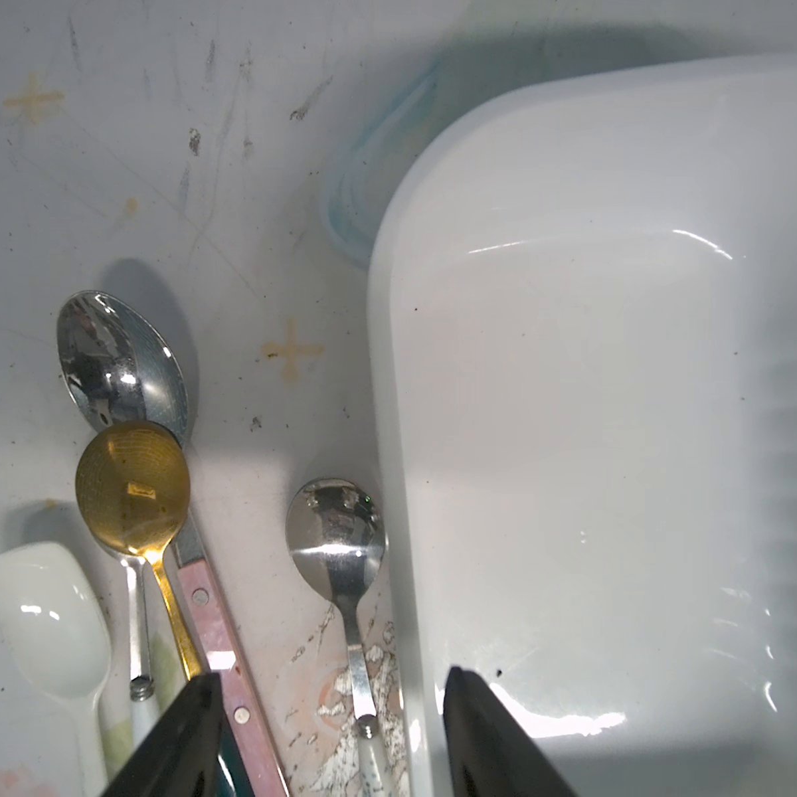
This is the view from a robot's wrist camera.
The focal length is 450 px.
* **depth to the small spoon at (x=44, y=599) (cm):** 16.6
* **depth to the gold spoon at (x=132, y=469) (cm):** 16.2
* **depth to the silver spoon at (x=336, y=538) (cm):** 15.5
* **the small spoon at (x=44, y=599) left or right of hand:** left
* **the gold spoon at (x=132, y=469) lateral offset from jaws (cm; use signs: + is right):** -7.4
